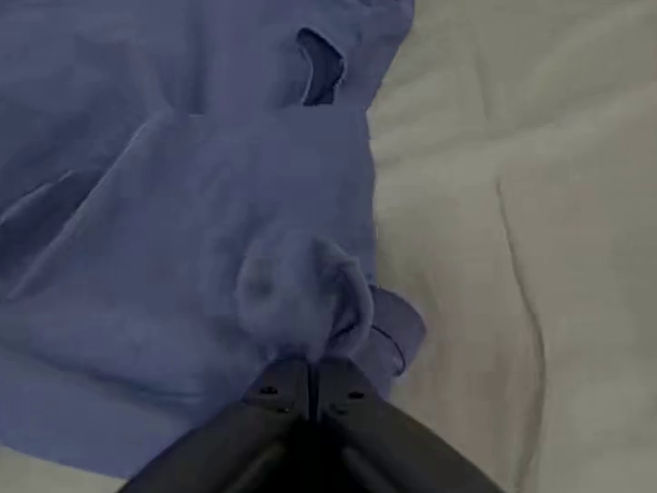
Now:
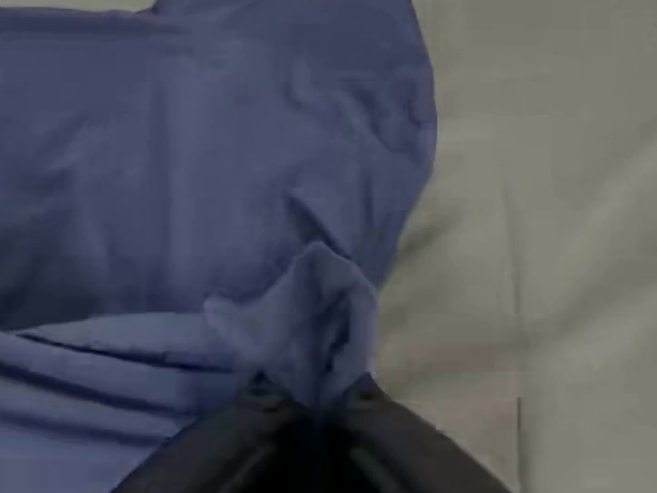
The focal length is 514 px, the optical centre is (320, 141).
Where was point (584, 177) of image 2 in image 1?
[537, 40]
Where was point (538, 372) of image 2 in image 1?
[510, 162]
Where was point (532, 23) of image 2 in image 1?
out of view
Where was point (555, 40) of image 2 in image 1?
out of view
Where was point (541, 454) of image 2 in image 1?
[521, 221]
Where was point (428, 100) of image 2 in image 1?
out of view
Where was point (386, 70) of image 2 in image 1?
out of view
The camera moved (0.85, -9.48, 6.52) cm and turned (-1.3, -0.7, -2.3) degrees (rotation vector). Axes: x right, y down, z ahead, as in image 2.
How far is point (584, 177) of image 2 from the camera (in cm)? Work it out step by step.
Same point in image 1: (537, 40)
Lens distortion: too large to triangulate
Depth ≈ 27.5 cm
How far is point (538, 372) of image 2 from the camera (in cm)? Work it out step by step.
Same point in image 1: (510, 162)
Lens distortion: too large to triangulate
Depth ≈ 20.5 cm
